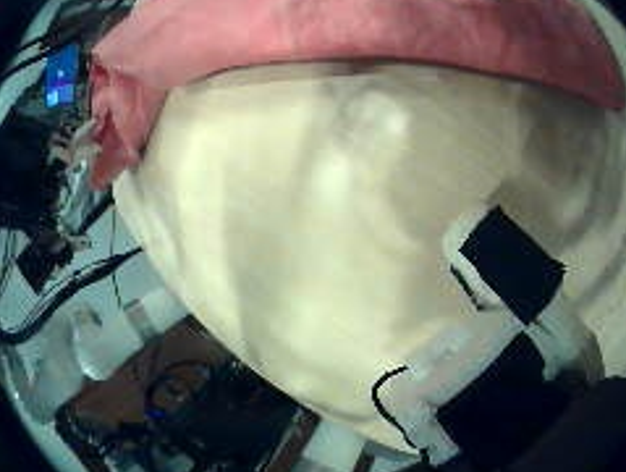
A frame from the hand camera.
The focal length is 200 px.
Question: I'm trying to tell which is farther from the camera, pixel [257, 156] or pixel [326, 378]. Return JSON.
Answer: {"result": "pixel [326, 378]"}

Question: How much distance lies between pixel [357, 326] and pixel [182, 190], point to point, in inches? Return JSON.
Answer: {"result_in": 8.4}

Question: Measured from the camera, is pixel [357, 326] farther than pixel [168, 274]? Return JSON.
Answer: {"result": false}

Question: How far are pixel [257, 156] and pixel [326, 378] from each other, in inches? Return JSON.
Answer: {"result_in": 8.9}

Question: Tell me the distance between the camera and pixel [407, 389]. (in inches) Return JSON.
Answer: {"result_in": 5.4}

Question: Say whether pixel [182, 190] is located less than 10 inches from the camera that shot this. Return JSON.
Answer: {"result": true}

Question: From where this photo was taken, how far away is pixel [388, 237], in inches? Return JSON.
Answer: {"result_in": 3.9}

